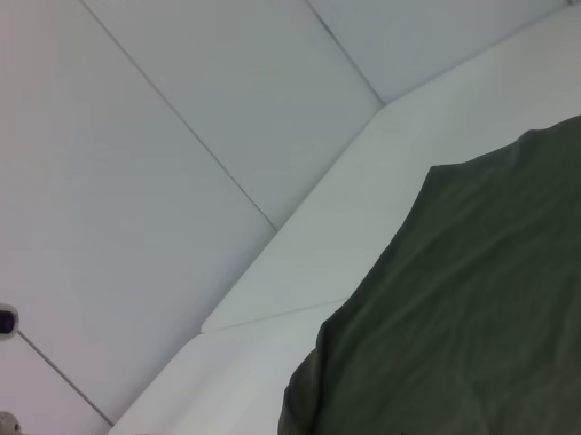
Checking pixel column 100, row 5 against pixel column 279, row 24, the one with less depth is pixel column 100, row 5.
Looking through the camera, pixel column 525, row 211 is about 57.0 cm away.
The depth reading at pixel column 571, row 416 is 36.4 cm.
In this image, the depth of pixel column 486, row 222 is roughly 59.9 cm.
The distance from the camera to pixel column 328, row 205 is 101.6 cm.
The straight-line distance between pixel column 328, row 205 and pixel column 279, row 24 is 33.8 cm.
